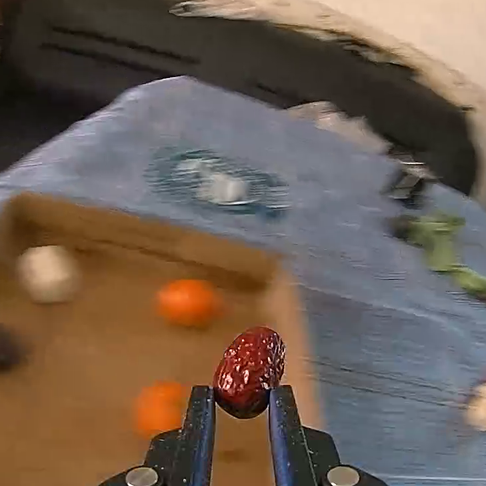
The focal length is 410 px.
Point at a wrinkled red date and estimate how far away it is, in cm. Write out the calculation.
Pixel: (250, 368)
Opposite edges: (228, 414), (271, 329)
Apparent size = √((271 − 228)² + (414 − 329)²) = 95 px
Actual size ≈ 3.1 cm
Distance = focal length × actual size ÷ apparent size = 410 × 3.1 ÷ 95 = 13.4 cm
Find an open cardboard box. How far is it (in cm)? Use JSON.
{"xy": [85, 377], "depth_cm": 21.4}
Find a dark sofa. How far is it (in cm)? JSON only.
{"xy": [179, 57], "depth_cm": 119.8}
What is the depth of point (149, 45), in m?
1.18
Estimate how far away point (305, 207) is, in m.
0.46
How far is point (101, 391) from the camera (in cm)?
21.1
